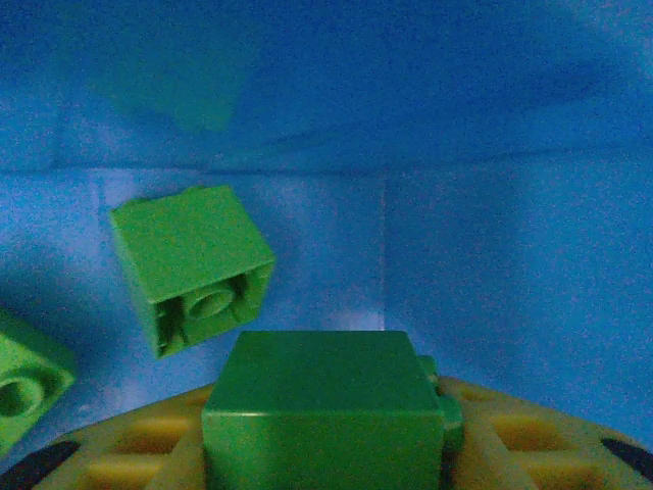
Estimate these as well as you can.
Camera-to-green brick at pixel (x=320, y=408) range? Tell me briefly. Approximately 0.062m.
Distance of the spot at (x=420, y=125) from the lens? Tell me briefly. The camera is 0.063m from the spot at (x=420, y=125).
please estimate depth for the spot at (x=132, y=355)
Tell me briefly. About 0.113m.
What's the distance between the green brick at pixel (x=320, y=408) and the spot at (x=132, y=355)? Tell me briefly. About 0.075m apart.
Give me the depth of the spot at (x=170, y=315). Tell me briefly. Roughly 0.108m.
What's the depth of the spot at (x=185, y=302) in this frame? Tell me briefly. Roughly 0.096m.
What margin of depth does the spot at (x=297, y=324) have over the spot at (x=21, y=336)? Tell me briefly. 0.054m more distance.
